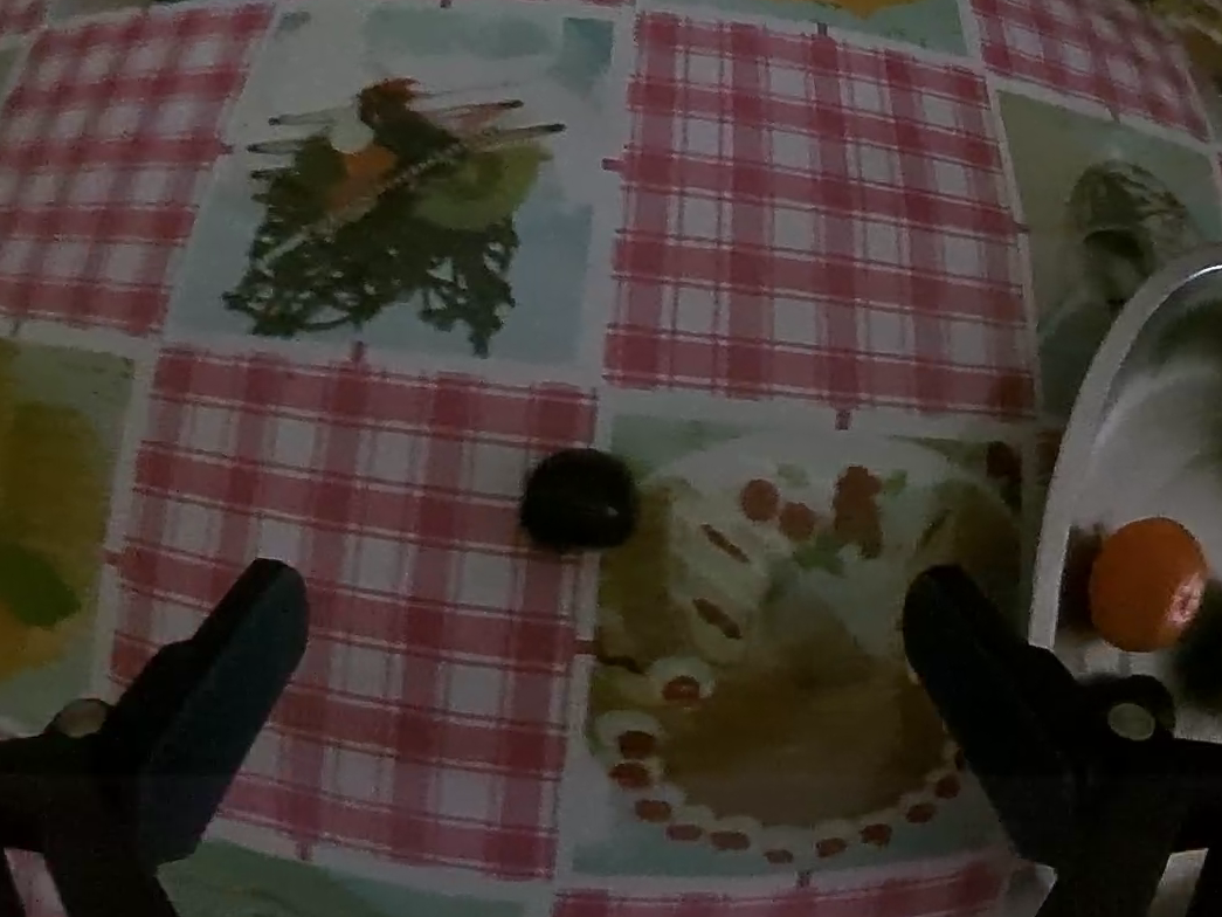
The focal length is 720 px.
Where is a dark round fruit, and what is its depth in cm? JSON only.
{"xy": [584, 494], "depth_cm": 14.9}
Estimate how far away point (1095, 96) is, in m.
0.214
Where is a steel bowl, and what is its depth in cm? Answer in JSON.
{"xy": [1168, 431], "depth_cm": 17.5}
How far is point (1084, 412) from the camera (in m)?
0.143
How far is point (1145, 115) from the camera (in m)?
0.214
